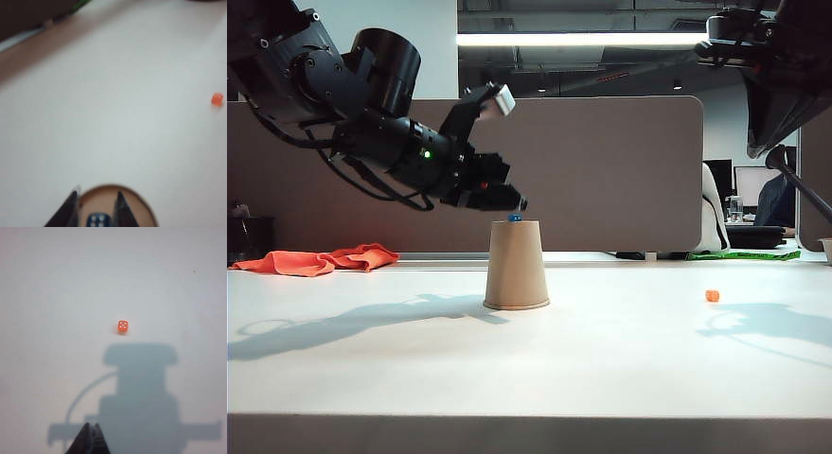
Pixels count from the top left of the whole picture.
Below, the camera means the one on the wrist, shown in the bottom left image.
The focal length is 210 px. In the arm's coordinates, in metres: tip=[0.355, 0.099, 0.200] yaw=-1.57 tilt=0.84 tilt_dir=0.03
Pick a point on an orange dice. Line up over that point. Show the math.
Orange dice: pixel (122, 326)
Spot straight below the gripper: (109, 411)
Gap right in the image: about 0.014 m
Gap up in the image: about 0.101 m
Image right, in the arm's axes = (cos(yaw), sin(yaw)) = (cos(-1.57), sin(-1.57)) = (0.001, -1.000)
Image up, in the arm's axes = (-sin(yaw), cos(yaw)) = (1.000, 0.001)
Move = gap right * image right + gap up * image up = 0.014 * (0.001, -1.000) + 0.101 * (1.000, 0.001) = (0.101, -0.014) m
New position = tip + move = (0.355, 0.099) + (0.101, -0.014) = (0.456, 0.085) m
Length of the move = sqrt(0.101^2 + (-0.014)^2) = 0.102 m
Already lined up (within 0.02 m)? 0.102 >= 0.02, so no
